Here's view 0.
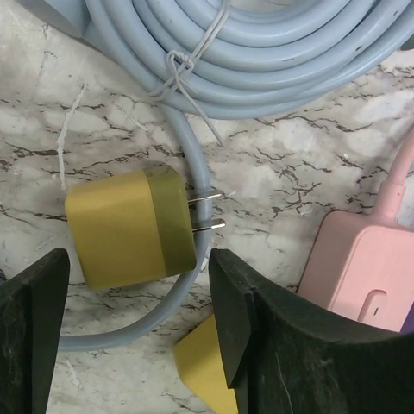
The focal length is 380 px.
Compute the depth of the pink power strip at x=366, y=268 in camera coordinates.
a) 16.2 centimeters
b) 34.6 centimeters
a
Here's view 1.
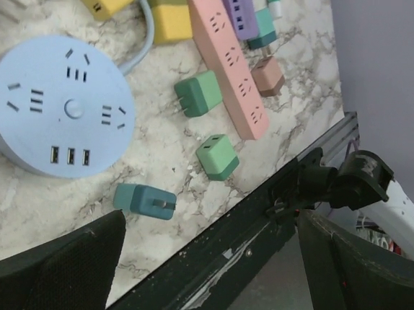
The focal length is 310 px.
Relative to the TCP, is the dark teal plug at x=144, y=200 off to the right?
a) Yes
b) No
b
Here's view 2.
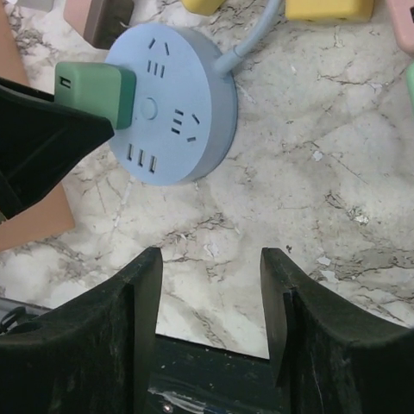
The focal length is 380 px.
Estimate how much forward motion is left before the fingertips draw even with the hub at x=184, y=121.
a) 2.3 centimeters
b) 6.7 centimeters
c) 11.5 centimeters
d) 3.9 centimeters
c
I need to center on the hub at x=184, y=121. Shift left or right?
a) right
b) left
b
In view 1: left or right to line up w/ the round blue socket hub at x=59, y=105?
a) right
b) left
b
